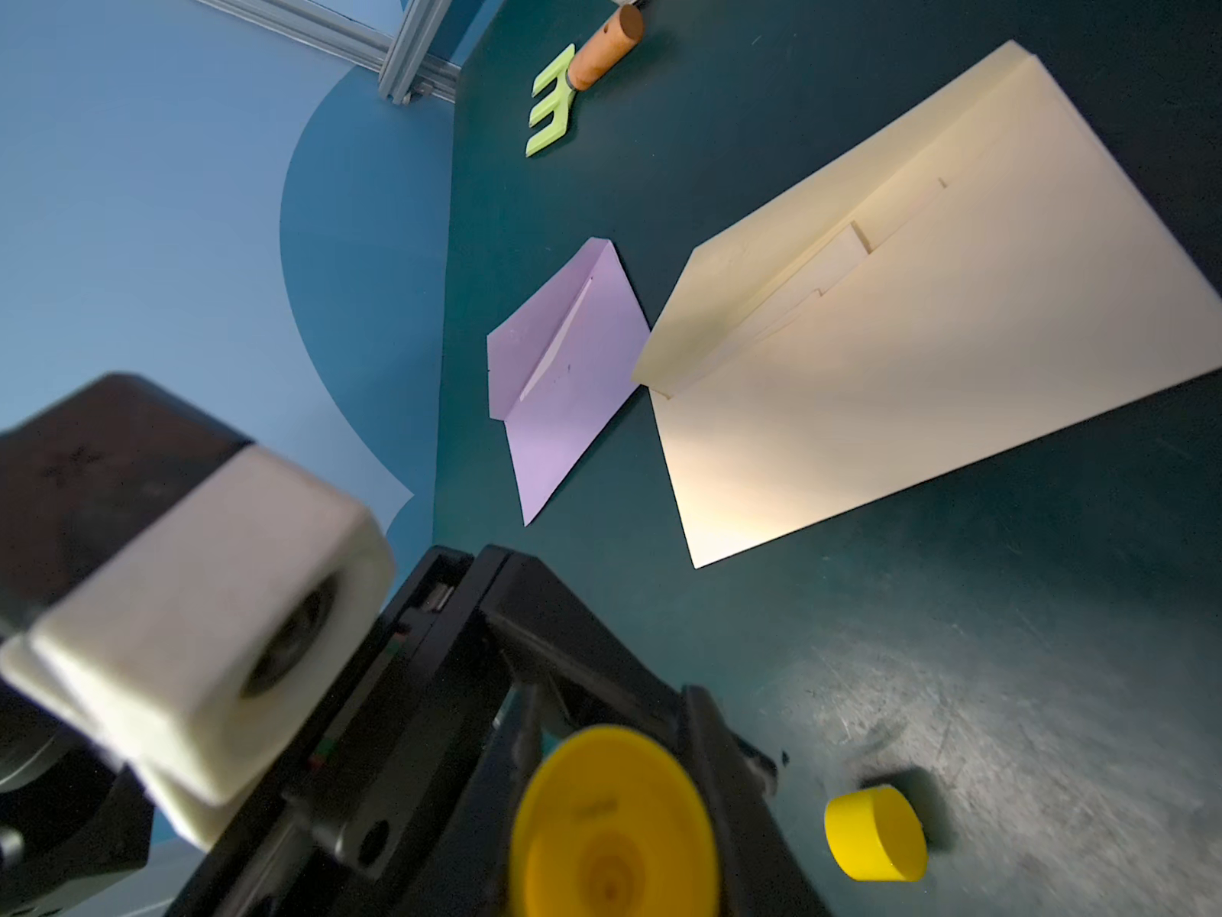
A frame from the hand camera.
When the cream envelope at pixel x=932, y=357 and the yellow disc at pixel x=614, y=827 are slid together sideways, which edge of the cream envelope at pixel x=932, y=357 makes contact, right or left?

Left.

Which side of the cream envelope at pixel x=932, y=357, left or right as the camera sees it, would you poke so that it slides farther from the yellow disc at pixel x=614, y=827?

Left.

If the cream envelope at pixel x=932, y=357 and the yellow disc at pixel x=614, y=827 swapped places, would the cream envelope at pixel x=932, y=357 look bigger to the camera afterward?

Yes.

